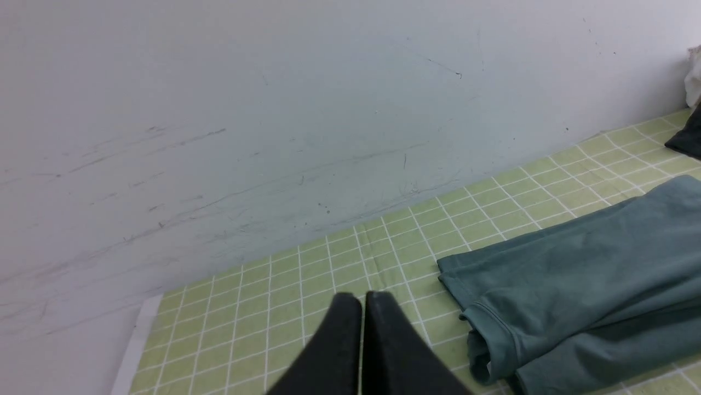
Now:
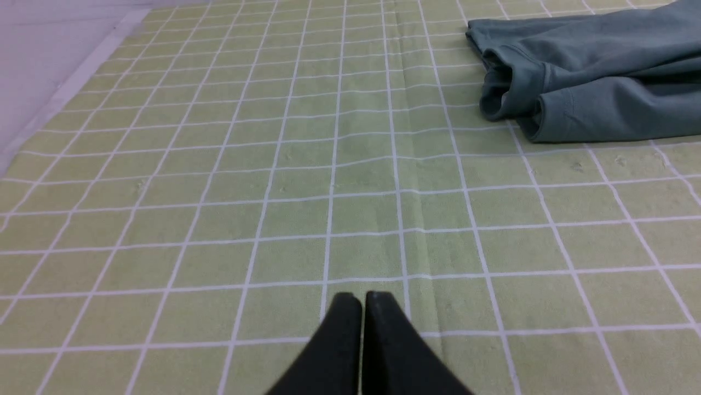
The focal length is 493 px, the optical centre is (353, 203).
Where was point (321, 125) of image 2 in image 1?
out of view
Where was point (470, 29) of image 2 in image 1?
[441, 273]
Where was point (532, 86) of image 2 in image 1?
[508, 360]
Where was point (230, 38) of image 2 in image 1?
[239, 320]
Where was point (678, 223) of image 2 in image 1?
out of view
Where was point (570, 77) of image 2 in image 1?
[536, 346]
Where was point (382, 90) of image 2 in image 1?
hidden
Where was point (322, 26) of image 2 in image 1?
[315, 287]
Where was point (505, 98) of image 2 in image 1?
[489, 369]
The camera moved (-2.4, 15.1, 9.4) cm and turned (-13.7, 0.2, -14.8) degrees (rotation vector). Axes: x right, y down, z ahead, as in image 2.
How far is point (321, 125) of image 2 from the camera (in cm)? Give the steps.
Match in image 1: out of view, so can't triangulate
Depth ≈ 42.9 cm
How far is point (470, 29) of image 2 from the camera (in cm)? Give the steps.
Match in image 1: (441, 273)
Lens distortion: small
With the camera's turn undone = (441, 273) rotated by (13.7, -0.2, 14.8) degrees = (433, 176)
Parallax in y = 176 - 29 = 147 px
Pixels from centre = 176 - 203 = -27 px
Depth = (focal length * move down - pixels from centre * move ahead) / parallax = (493 * 15.1 - (-27) * 9.4) / 147 = (7444.3 - (-253.8)) / 147 = 7698.1 / 147 = 52.4 cm
